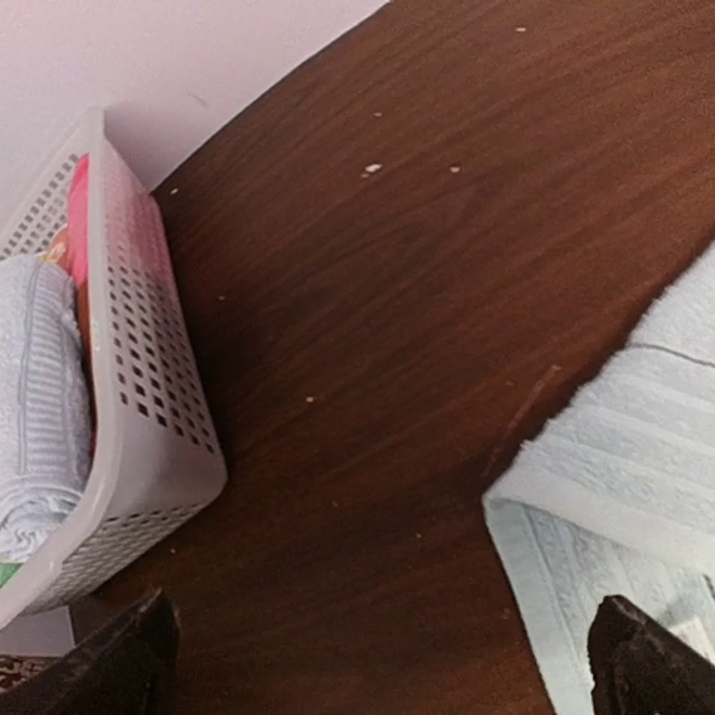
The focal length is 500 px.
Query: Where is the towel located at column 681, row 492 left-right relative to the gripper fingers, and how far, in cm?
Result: 11 cm to the right
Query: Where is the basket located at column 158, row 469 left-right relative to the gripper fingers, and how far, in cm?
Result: 10 cm to the left
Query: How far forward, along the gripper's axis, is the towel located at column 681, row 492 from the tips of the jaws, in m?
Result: 0.06 m
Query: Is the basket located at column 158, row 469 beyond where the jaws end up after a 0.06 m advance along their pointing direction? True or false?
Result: true
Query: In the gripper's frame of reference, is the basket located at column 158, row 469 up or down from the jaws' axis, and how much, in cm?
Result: 3 cm down
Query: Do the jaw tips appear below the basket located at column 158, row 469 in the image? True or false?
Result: true
